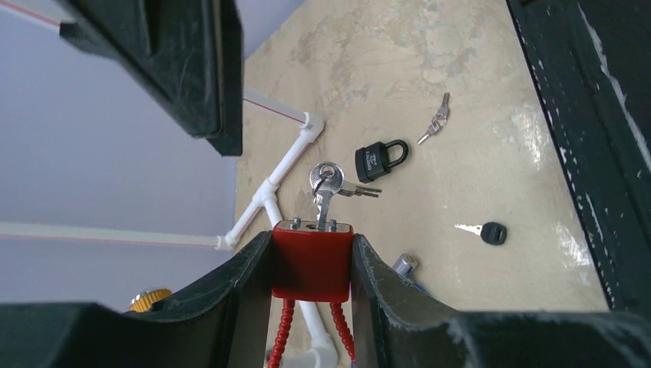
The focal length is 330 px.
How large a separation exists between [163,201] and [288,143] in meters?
0.321

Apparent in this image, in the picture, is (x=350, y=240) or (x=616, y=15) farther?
(x=616, y=15)

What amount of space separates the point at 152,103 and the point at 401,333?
91.4cm

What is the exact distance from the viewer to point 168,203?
0.768 meters

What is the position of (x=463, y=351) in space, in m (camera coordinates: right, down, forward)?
(0.014, 0.017, 0.034)

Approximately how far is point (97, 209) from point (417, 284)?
0.636 metres

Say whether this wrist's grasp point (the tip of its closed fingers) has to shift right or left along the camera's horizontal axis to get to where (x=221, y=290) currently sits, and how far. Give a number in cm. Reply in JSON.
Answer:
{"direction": "left", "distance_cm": 1.9}

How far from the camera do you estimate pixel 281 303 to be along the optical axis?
0.647 metres

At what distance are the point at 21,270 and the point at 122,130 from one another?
0.330 meters

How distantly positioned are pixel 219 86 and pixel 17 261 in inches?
26.84

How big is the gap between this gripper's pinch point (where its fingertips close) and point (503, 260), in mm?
314

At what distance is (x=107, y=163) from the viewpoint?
700 millimetres

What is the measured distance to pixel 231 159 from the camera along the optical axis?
0.928 meters

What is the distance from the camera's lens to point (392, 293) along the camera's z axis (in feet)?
0.268

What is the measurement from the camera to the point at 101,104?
72.5 cm

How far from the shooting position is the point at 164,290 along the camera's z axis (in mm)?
309

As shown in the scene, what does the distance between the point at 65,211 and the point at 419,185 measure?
0.655 metres

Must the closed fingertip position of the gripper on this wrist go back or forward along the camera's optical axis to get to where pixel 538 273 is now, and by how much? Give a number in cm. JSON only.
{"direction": "forward", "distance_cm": 20.2}

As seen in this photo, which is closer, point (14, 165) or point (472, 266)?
point (472, 266)

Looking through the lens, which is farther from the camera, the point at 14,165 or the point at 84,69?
the point at 84,69

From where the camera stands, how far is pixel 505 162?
396mm

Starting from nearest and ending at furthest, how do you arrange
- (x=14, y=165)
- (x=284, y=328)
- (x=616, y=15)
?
(x=284, y=328), (x=616, y=15), (x=14, y=165)

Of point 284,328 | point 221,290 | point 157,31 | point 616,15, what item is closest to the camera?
point 221,290

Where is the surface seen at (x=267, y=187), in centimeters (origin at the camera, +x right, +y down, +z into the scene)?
(-13.6, 0.1, 71.0)

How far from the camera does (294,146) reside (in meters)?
0.669

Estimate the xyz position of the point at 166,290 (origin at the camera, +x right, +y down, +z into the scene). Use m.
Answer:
(-0.156, 0.099, 0.311)

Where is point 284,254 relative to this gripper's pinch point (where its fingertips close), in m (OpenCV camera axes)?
(-0.011, 0.003, -0.016)
